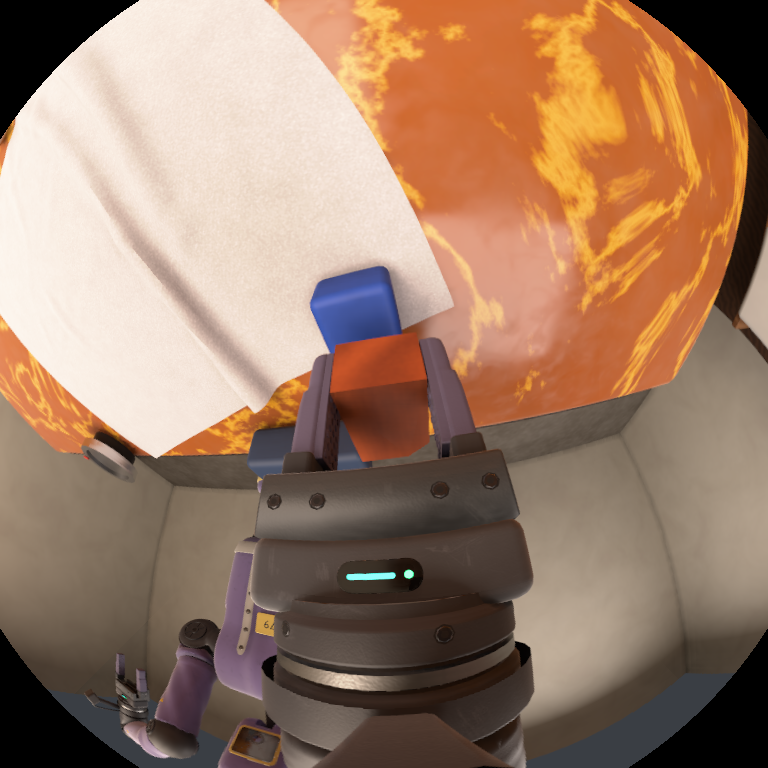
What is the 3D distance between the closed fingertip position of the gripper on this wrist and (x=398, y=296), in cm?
7.6

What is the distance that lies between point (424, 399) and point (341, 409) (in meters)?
0.04

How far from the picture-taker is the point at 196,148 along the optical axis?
0.09 meters

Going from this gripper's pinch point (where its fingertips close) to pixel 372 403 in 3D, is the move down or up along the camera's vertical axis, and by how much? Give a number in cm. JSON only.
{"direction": "down", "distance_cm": 2.0}

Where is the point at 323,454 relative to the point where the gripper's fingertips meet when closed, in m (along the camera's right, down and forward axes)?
(-0.018, 0.036, -0.041)

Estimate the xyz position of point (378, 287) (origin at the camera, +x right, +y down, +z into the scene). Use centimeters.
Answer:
(-0.3, -5.3, 14.5)

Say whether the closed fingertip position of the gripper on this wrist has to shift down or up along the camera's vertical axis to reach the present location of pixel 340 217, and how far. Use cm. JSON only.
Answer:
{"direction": "up", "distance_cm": 8.8}

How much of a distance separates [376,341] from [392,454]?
62 millimetres

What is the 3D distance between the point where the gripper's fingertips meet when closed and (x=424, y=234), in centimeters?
8.9

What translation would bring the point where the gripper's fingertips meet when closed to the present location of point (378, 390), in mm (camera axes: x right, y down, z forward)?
(0, 14, -23)

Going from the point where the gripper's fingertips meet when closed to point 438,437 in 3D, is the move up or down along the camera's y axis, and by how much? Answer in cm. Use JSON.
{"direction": "down", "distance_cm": 3.1}

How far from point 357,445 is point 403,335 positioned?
2.33 inches

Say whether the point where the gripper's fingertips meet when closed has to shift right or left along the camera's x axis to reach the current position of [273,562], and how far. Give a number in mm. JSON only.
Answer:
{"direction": "left", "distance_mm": 25}

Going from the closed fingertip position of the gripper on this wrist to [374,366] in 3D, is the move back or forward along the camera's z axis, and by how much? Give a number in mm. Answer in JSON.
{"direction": "back", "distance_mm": 17}

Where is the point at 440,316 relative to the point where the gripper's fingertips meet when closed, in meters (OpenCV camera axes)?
(0.045, -0.039, 0.070)

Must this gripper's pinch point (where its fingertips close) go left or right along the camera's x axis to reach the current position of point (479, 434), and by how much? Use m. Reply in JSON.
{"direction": "right", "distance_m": 0.032}

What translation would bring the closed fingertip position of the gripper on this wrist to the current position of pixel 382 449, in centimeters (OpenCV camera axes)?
(0.2, 4.6, 1.1)

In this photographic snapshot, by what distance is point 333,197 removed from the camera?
0.437 ft

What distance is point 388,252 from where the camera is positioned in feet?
0.53

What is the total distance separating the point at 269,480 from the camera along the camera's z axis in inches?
2.81
